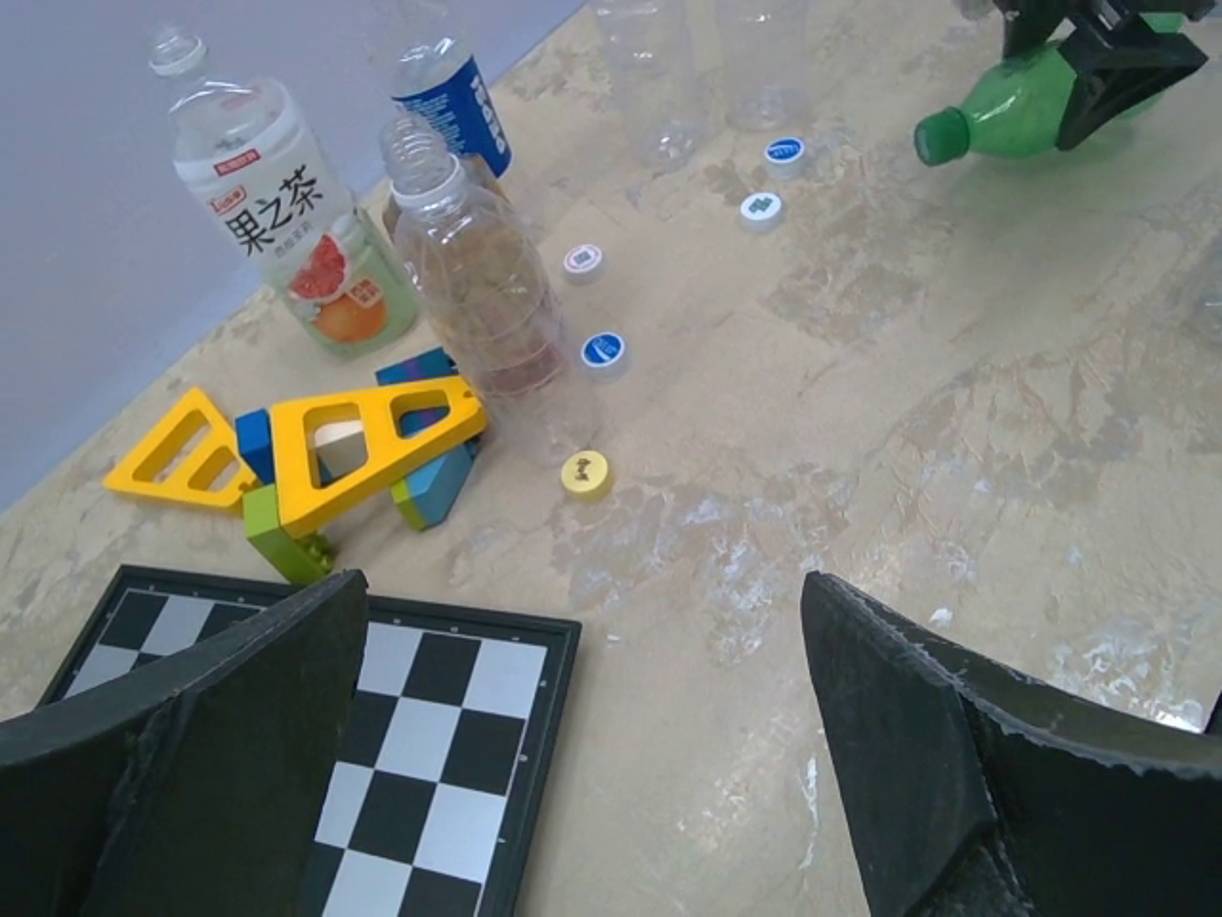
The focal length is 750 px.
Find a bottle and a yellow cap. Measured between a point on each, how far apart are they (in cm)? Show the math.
Bottle: pixel (249, 157), depth ≈ 42.5 cm
Yellow cap: pixel (587, 472), depth ≈ 43.6 cm
Gap across the image ≈ 26.6 cm
Depth gap = 43.6 - 42.5 = 1.1 cm
Straight-line distance = √(gap across the image² + depth gap²) = √(26.6² + 1.1²) = 26.6 cm
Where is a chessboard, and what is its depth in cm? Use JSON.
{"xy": [430, 810], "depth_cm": 34.1}
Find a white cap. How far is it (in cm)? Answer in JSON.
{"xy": [760, 211], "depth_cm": 52.6}
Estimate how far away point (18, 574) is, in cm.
52.0
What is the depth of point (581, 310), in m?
0.528
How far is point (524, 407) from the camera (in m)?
0.403
